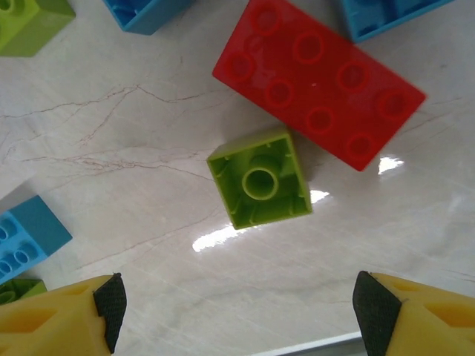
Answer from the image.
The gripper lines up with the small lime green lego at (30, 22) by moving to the left.
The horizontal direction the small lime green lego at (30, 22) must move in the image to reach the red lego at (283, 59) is right.
